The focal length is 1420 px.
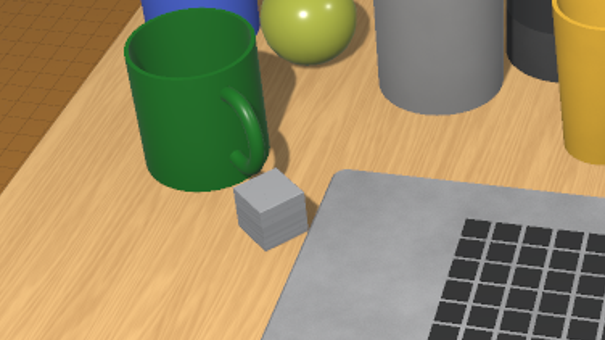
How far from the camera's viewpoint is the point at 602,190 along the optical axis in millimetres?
912

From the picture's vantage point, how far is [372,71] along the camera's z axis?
104.3 cm

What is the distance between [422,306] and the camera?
2.707 feet

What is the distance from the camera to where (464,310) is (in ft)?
2.69

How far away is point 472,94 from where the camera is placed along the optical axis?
0.99 m

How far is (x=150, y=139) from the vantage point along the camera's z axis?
93.9 cm
